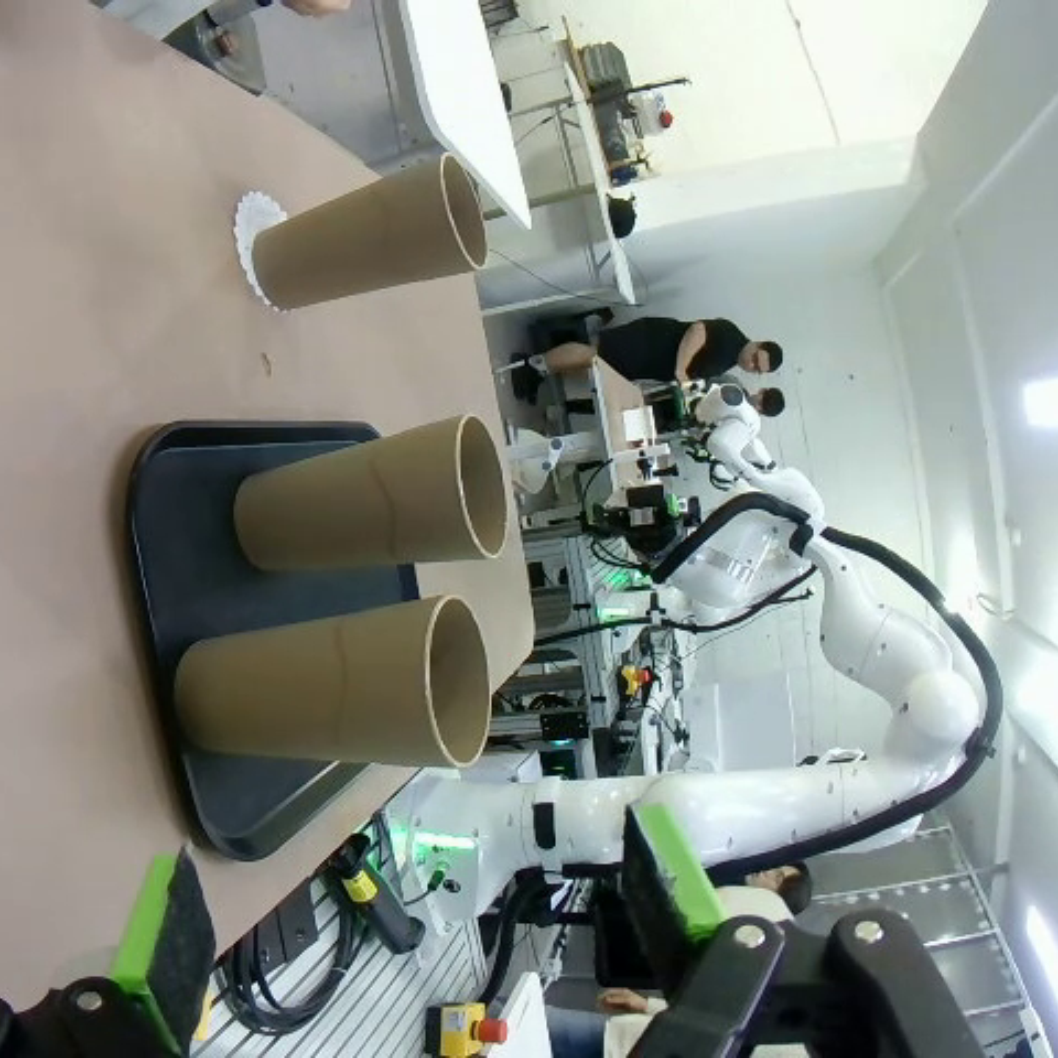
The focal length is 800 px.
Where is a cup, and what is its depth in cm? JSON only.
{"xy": [380, 684], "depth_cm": 36.3}
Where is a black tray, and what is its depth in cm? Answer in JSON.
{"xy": [199, 589], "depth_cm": 45.7}
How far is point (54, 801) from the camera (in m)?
0.338
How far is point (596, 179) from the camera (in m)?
3.368
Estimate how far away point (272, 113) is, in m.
0.588
